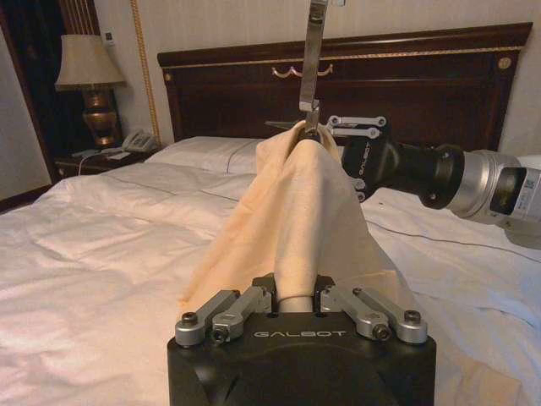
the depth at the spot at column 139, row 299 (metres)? 0.762 metres.
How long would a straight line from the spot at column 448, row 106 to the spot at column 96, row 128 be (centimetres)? 220.8 centimetres.
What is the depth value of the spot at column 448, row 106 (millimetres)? 1547 millimetres.
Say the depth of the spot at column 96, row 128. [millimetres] 2337 millimetres.
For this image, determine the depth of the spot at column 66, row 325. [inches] 27.1 inches.
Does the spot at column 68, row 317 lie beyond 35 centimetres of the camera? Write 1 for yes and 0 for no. 1
